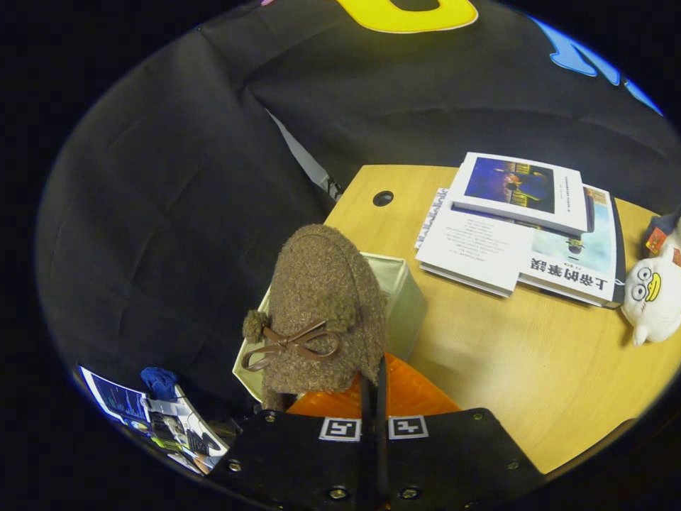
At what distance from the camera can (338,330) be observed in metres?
0.114

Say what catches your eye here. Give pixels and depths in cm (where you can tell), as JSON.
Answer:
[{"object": "pale storage box", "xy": [407, 298], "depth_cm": 26.7}, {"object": "fuzzy brown shoe", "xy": [322, 305], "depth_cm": 12.3}, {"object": "plush duck", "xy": [659, 287]}, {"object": "desk", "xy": [538, 369], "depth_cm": 21.1}]

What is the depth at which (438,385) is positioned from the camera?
0.290 meters

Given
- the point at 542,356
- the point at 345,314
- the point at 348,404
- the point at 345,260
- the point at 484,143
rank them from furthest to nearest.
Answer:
the point at 484,143 > the point at 542,356 > the point at 345,260 > the point at 345,314 > the point at 348,404

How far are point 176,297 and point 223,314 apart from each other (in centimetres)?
21.5

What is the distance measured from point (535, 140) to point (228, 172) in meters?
0.903

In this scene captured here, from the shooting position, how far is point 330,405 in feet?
0.271

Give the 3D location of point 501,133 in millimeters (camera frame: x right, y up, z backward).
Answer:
(355, 339, -373)

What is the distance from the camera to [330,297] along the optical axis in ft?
0.409

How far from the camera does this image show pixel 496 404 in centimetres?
22.0

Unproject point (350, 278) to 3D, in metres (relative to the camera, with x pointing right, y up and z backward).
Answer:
(0.005, -0.015, -0.131)

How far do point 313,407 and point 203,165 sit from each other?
0.823 m

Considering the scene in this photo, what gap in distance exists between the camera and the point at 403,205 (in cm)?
52.2

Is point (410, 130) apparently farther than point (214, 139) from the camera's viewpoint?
No

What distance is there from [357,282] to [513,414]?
35.8 centimetres

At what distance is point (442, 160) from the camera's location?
55.4 centimetres

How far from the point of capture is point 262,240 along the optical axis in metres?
0.868

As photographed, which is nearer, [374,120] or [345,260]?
[345,260]
